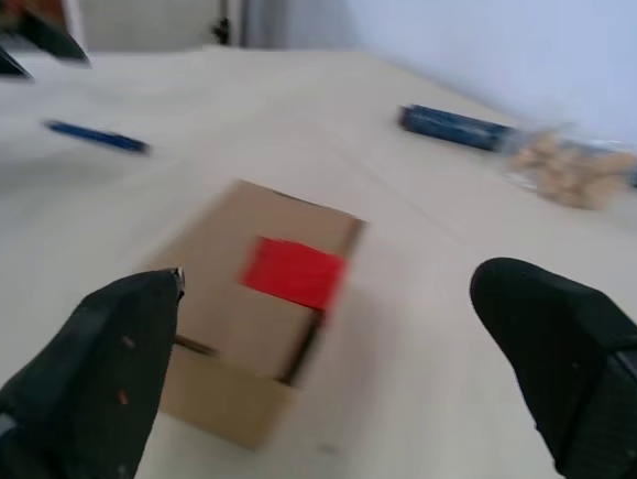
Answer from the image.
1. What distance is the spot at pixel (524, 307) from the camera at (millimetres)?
83 mm.
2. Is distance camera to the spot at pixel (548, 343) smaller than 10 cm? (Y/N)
Y.
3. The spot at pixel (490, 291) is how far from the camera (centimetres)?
9.6 cm.
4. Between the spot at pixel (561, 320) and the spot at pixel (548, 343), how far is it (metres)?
0.006 m.
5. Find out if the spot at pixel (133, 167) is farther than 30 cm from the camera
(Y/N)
Y.
